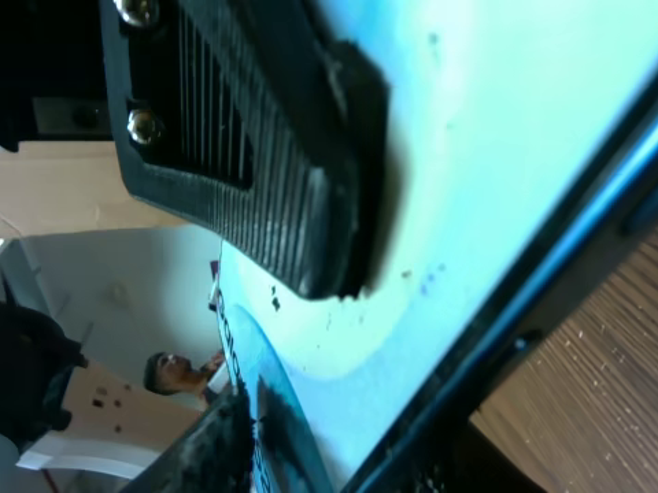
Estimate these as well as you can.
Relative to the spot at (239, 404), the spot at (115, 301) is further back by 295.5 centimeters.
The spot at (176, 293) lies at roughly 303.9 centimeters from the camera.
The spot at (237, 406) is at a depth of 8.0 centimeters.
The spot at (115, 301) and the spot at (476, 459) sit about 332.7 centimeters from each other.
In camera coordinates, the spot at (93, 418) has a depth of 31.4 centimeters.
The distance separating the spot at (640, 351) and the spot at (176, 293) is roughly 311.8 centimeters.
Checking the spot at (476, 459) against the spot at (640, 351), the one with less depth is the spot at (476, 459).
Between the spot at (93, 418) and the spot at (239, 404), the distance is 29.1 centimeters.
